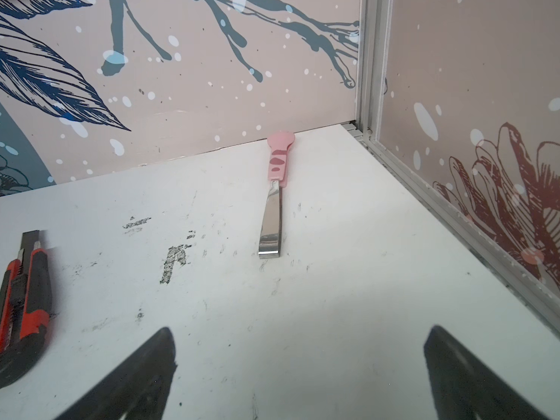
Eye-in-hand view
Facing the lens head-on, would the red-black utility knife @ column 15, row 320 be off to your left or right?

right

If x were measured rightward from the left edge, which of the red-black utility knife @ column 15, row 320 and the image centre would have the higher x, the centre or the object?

the centre

